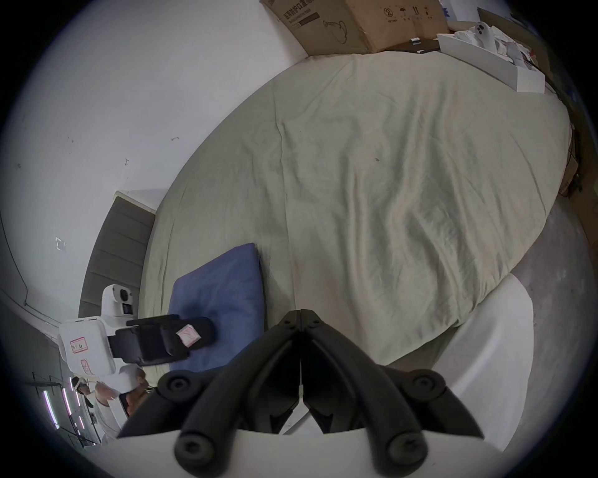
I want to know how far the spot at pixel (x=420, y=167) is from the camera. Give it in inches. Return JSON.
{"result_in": 6.2}

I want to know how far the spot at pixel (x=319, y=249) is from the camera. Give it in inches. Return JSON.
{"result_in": 7.6}

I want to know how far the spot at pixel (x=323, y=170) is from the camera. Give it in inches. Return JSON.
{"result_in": 9.1}

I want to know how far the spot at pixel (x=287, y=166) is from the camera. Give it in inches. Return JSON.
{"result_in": 10.9}

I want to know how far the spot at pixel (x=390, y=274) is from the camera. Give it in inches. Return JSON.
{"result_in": 5.7}

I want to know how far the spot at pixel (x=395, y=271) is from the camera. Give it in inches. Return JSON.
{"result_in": 5.6}

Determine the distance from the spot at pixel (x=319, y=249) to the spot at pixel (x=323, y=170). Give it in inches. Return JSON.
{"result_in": 4.5}

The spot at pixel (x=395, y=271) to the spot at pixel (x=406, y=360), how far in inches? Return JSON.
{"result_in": 3.3}

